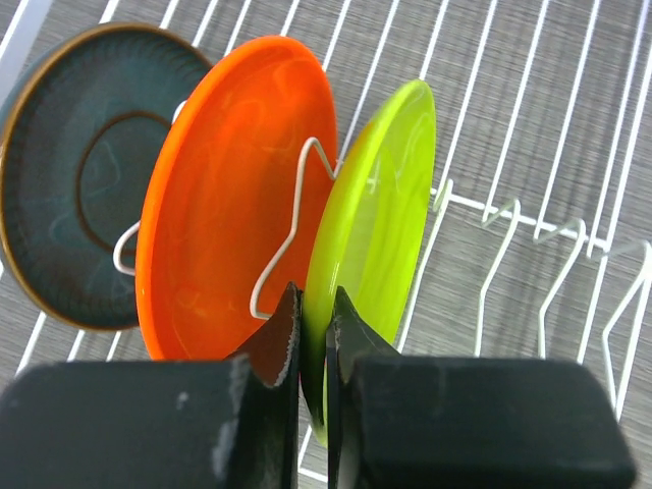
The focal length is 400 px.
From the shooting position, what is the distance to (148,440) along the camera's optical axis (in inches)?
1.20

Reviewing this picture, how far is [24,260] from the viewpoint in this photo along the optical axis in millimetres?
155

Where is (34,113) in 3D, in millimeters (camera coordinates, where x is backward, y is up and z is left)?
(-148, 50, 110)

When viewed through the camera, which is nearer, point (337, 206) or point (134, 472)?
point (134, 472)

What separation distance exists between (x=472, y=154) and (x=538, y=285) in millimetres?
93

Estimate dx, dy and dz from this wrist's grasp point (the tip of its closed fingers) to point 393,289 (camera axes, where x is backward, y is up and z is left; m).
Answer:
(-0.073, -0.006, -0.040)

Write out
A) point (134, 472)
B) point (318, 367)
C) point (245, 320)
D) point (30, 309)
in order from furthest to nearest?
point (30, 309)
point (245, 320)
point (318, 367)
point (134, 472)

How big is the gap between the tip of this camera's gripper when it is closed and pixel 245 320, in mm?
40

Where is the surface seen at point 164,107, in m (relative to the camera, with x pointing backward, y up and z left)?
(-0.194, 0.068, 0.079)

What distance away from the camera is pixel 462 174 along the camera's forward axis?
25.6cm

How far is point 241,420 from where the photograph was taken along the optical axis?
36mm

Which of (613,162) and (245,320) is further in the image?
(613,162)

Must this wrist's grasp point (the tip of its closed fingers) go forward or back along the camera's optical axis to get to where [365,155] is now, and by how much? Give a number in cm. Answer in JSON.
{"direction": "back", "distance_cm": 2.3}

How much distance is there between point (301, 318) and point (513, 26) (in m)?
0.265

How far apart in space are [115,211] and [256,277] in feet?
0.244

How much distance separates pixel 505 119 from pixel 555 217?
0.071 meters

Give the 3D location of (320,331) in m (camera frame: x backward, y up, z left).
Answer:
(-0.112, -0.024, 0.002)

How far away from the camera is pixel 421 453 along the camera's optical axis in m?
0.030

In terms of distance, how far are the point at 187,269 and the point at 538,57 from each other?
26.6cm

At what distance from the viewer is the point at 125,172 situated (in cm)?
18.6

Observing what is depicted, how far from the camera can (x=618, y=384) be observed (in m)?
0.239

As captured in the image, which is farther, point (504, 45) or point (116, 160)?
point (504, 45)

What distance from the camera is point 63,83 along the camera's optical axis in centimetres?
15.4

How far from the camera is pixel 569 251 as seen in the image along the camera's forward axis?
250mm

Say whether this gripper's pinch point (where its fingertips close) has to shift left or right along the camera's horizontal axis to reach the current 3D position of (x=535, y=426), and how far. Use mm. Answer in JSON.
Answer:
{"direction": "right", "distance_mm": 20}

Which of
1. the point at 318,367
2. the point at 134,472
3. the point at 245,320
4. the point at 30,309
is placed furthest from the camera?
the point at 30,309

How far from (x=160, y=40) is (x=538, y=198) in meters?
0.232
